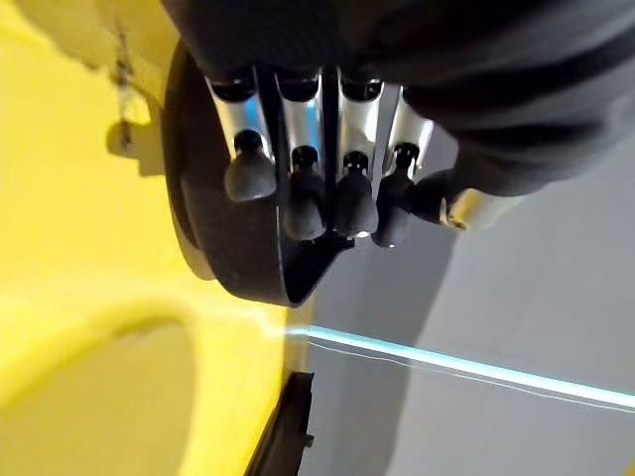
[request] How distant is the spot at (85, 402) from the spot at (448, 438), in mm?
[reply] Around 995 mm.
[request] What depth does the camera see the spot at (609, 234) at, in mm?
[reply] Around 676 mm.
[request] how far away is the spot at (85, 402) from the camera in this shot
(in mm)
[reply] Around 110 mm.
[request] How much distance lies between the spot at (498, 124) and the spot at (609, 234), point to point, in mm?
[reply] Around 837 mm.
[request] What's nearer the camera in this picture, the spot at (124, 426) or the spot at (448, 438)?
[reply] The spot at (124, 426).
[request] Give the depth of the spot at (169, 97) relative to the camera. (in mm)
[reply] Around 128 mm.
